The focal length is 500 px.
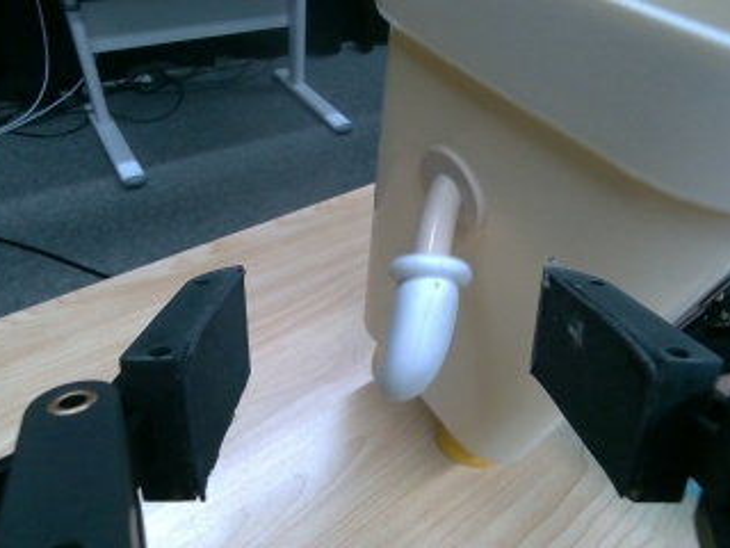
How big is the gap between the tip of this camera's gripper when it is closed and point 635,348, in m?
0.05

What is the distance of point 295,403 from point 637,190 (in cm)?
28.5

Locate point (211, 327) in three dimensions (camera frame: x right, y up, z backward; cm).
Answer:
(-2.5, -0.9, -7.9)

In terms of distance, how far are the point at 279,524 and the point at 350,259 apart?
24.2cm

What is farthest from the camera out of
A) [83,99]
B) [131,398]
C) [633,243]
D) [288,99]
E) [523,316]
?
[288,99]

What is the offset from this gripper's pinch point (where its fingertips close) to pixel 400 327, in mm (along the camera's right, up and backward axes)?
(7, -10, -48)

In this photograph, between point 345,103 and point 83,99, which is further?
point 345,103

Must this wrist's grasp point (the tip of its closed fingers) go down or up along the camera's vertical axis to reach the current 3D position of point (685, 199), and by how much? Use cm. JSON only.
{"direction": "up", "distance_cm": 2.7}

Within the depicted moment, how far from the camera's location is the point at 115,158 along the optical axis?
148.7 cm

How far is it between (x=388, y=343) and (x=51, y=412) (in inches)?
4.43

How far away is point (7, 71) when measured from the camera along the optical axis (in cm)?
158.9

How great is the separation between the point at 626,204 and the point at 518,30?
5.9cm

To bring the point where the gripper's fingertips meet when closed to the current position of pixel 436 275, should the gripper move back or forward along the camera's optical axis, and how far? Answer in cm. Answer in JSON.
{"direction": "forward", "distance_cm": 5.4}

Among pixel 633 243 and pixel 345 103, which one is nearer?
pixel 633 243

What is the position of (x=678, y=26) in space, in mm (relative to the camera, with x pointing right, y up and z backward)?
(68, 54, -110)

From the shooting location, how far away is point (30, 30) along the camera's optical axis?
1520 millimetres

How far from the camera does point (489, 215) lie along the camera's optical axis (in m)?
0.19

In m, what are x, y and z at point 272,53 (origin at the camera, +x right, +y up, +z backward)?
(-0.402, 0.953, -2.124)

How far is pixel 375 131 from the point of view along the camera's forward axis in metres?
1.83

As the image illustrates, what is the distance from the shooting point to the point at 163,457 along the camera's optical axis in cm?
7.1

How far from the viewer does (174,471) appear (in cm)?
7.1

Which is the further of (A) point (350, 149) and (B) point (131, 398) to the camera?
(A) point (350, 149)

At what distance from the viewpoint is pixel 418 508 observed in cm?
32.7

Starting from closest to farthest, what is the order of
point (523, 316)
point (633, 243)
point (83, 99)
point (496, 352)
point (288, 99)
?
point (633, 243), point (523, 316), point (496, 352), point (83, 99), point (288, 99)

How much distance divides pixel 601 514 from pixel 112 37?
177.0 cm

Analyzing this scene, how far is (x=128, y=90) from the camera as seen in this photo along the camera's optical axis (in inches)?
72.16

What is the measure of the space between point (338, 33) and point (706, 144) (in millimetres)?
2369
